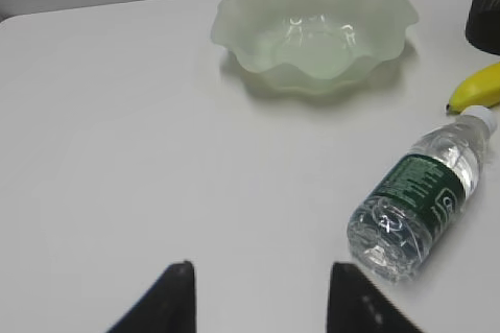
Distance between the bottle seen at <396, 228> and the white cap seen at <479, 112> please
Measure in m. Just the number.
0.157
whats closer to the camera the white cap or the bottle
bottle
Does the bottle measure less than 0.13 meters from side to side?
yes
